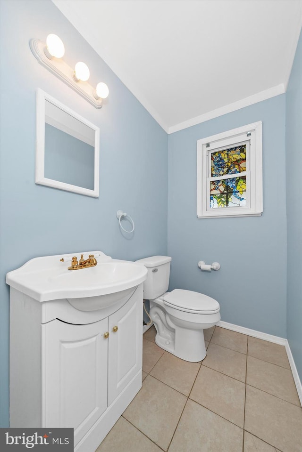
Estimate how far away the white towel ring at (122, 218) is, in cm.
144.6
